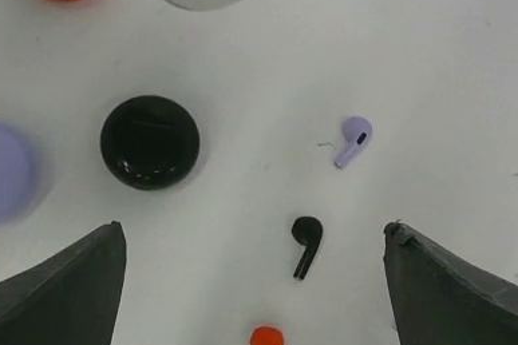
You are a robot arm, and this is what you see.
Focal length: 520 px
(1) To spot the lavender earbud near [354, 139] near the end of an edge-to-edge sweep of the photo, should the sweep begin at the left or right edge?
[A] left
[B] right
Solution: [A] left
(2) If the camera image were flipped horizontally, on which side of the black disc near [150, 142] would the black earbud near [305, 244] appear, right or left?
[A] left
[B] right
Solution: [A] left
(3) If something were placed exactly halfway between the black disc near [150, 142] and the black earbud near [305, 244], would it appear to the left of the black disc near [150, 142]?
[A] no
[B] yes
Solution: [A] no
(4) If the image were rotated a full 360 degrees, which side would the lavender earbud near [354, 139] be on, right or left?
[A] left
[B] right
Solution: [B] right
